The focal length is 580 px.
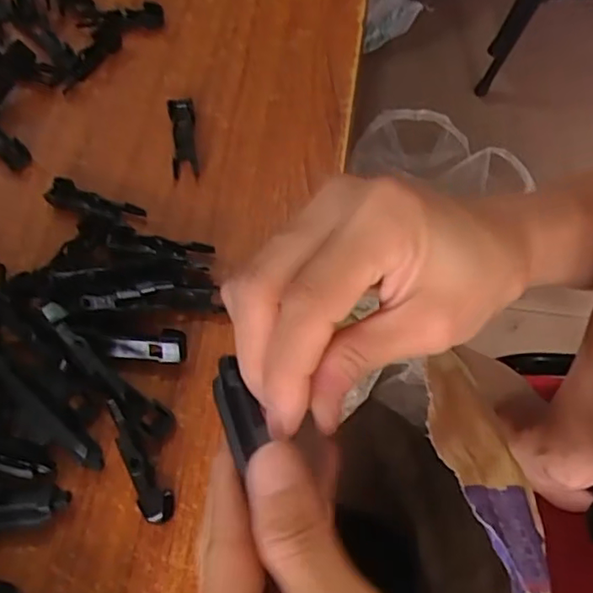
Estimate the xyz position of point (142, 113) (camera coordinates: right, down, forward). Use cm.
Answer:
(-9.3, -11.1, 35.2)

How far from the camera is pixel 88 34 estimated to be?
1.245ft

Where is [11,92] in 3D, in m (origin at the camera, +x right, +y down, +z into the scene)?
(-0.178, -0.128, 0.365)

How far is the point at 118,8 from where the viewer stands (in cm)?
39.0

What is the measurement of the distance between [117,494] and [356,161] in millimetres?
635

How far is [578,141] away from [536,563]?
3.523 feet

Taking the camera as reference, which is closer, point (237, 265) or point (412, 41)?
point (237, 265)

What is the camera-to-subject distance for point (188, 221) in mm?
317

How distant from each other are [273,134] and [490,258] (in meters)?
0.188

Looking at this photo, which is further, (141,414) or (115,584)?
(141,414)

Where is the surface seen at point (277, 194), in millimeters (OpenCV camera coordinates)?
(-11, -57, 325)

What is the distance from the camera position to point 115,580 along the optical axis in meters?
0.236

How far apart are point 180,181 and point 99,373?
121mm

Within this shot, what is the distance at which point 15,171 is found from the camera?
0.335 meters

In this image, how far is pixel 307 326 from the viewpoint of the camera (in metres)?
0.170

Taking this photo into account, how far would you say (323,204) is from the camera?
186mm

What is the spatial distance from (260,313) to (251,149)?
18.5cm

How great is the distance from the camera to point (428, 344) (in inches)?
7.54

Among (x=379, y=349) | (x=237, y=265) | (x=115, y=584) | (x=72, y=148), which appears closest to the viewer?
(x=379, y=349)

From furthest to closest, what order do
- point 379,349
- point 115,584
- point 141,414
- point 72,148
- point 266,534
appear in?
point 72,148 → point 141,414 → point 115,584 → point 379,349 → point 266,534

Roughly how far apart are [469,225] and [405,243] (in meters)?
0.029

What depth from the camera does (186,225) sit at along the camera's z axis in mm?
317

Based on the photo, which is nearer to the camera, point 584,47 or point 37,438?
point 37,438
